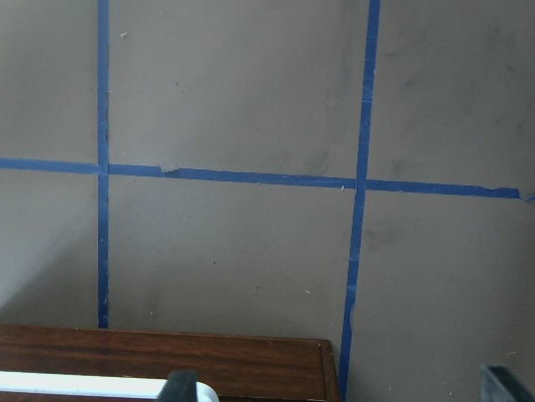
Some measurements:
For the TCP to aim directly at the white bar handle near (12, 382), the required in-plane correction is 19.9 centimeters left and 6.8 centimeters down.
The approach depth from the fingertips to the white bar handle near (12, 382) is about 13.0 centimeters.
